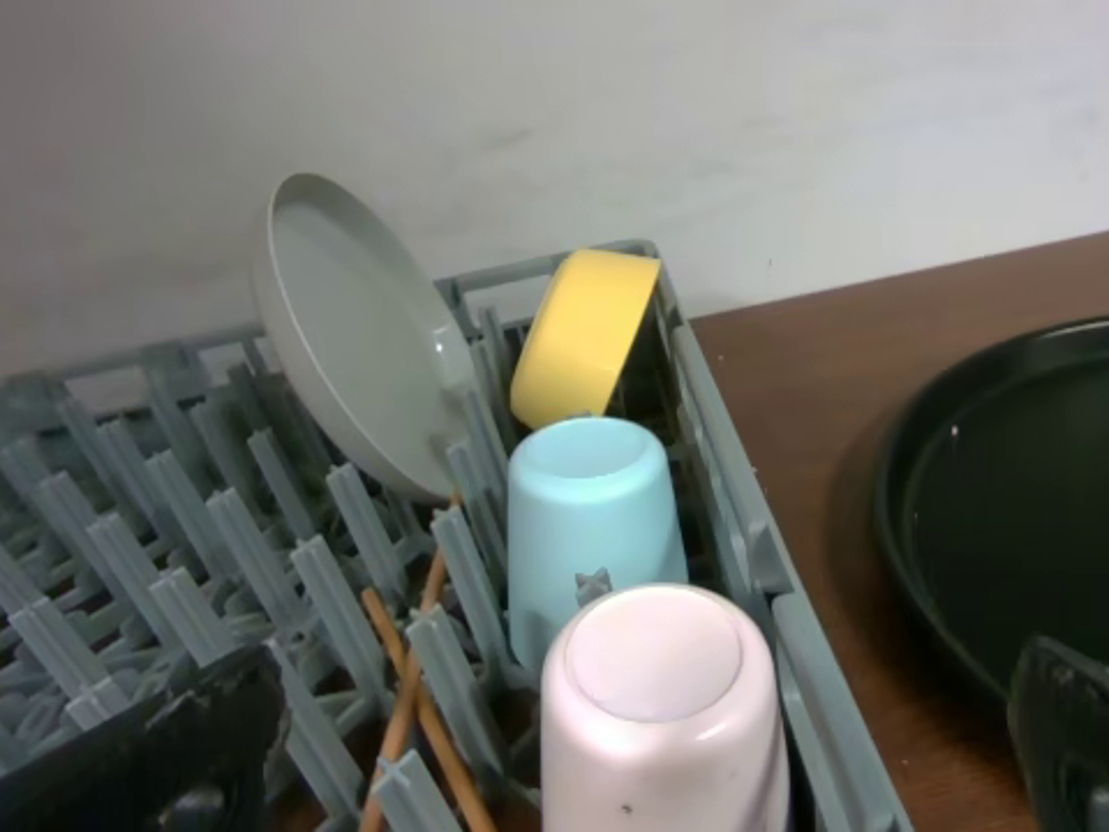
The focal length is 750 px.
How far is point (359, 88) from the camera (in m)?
0.517
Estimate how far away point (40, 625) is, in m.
0.271
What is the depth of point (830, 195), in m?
0.583
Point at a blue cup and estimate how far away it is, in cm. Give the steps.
Pixel: (592, 507)
Edges: (509, 552), (678, 530)
Apparent size = sqrt((678 - 509)**2 + (552 - 530)**2) = 170 px
Physical size ~ 6.1 cm
Distance = focal length * physical size / apparent size = 750 * 6.1 / 170 = 26.9 cm
